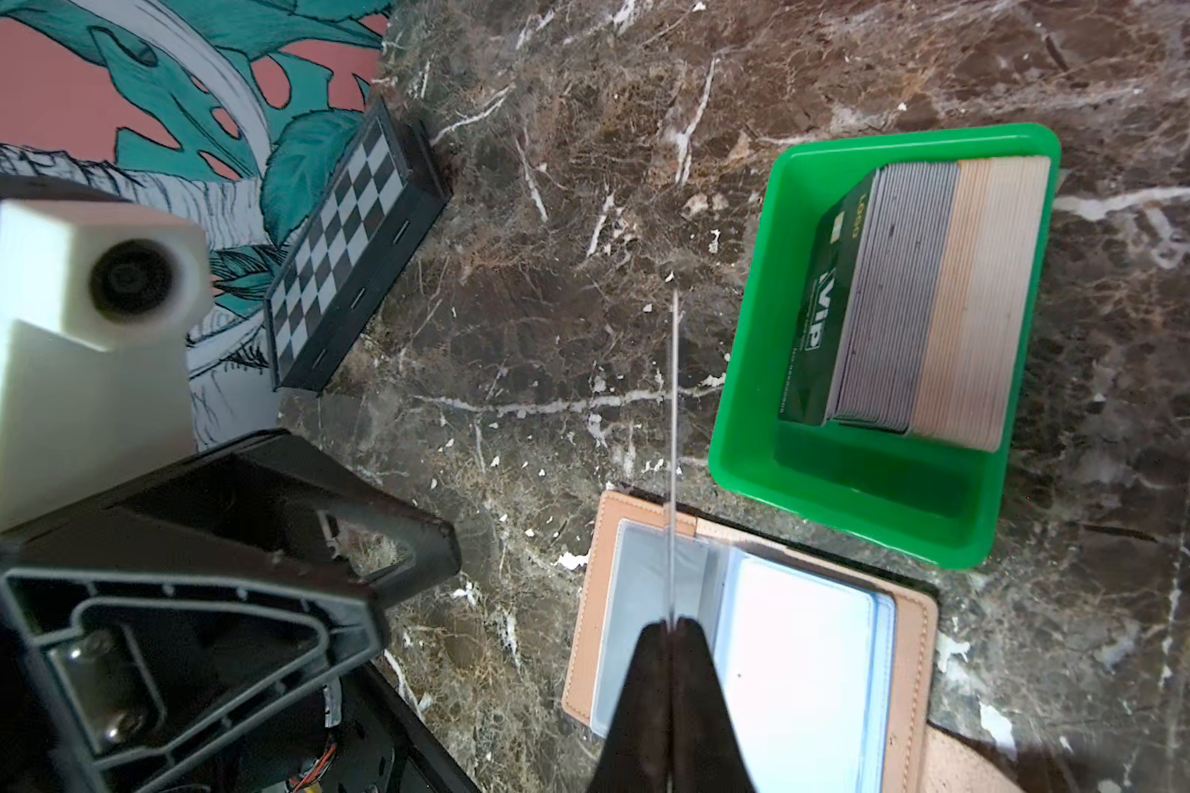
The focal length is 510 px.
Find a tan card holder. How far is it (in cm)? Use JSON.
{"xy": [934, 763], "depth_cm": 17.2}
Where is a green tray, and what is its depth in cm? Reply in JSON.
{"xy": [904, 491], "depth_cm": 19.4}
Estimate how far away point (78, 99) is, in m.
0.442
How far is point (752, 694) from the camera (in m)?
0.203
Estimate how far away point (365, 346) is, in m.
0.470
